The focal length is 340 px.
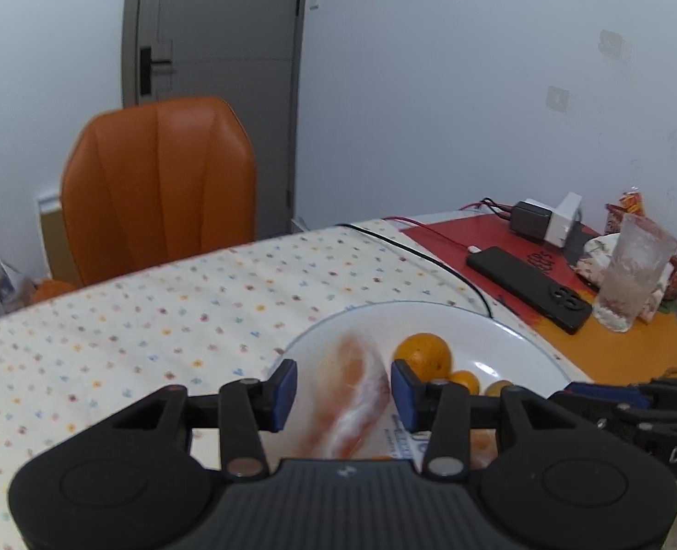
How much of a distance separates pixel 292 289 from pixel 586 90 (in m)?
0.747

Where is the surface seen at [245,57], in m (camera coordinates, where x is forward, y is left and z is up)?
(1.386, 0.458, 1.064)

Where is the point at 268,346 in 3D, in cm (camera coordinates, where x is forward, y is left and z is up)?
(26.4, 5.5, -5.6)

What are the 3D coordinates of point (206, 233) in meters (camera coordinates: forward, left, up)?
(0.792, 0.323, 0.102)

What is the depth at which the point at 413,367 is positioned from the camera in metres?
0.208

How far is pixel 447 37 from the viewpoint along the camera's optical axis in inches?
31.11

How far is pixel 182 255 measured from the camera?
0.810 metres

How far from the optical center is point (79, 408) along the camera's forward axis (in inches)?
7.30

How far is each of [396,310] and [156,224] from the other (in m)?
0.725

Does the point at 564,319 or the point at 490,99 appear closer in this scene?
the point at 564,319

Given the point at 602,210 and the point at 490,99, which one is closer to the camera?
the point at 602,210

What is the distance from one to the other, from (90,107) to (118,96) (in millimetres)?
145

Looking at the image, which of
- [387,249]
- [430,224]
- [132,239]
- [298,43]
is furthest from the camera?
[298,43]

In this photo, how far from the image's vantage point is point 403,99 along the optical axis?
103.3 centimetres

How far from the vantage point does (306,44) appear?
56.51 inches

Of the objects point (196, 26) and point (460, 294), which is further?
point (196, 26)

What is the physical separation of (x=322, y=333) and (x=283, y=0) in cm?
180.0

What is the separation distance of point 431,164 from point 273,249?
78.6 centimetres

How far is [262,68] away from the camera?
1.465 m

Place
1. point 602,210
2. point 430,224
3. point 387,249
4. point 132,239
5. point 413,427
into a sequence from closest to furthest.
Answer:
point 413,427, point 387,249, point 430,224, point 602,210, point 132,239

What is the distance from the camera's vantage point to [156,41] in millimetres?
1113

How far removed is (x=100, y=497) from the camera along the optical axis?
0.041 meters

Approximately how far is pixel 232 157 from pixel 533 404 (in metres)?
0.757
